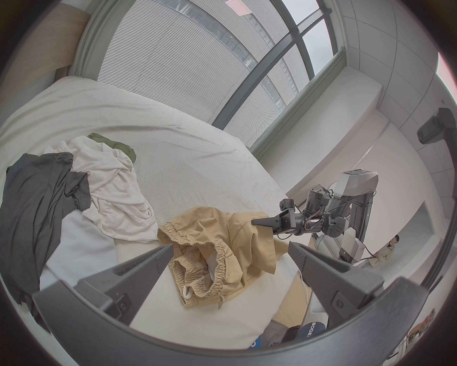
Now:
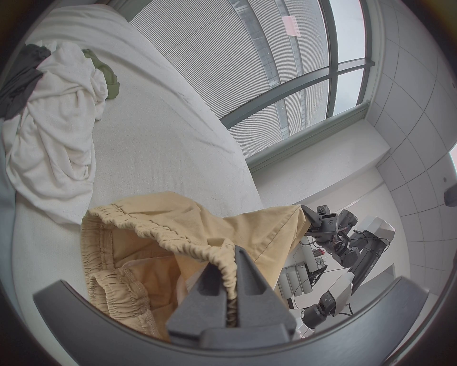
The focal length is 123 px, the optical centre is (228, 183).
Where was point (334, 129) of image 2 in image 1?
[323, 85]
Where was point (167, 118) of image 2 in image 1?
[173, 153]
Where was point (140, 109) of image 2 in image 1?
[154, 158]
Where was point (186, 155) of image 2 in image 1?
[197, 175]
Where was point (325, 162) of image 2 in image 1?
[325, 123]
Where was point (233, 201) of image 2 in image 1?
[245, 193]
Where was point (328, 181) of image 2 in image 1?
[334, 140]
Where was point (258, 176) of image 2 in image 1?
[266, 159]
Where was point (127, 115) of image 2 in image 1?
[149, 167]
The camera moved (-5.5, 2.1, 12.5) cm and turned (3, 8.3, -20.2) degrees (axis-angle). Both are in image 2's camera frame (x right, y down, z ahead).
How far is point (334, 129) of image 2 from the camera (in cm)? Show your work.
Match in image 1: (323, 85)
Lens distortion: too large to triangulate
Estimated depth ~ 166.3 cm
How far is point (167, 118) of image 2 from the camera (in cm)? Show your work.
Match in image 1: (173, 153)
Lens distortion: too large to triangulate
Estimated depth ~ 33.7 cm
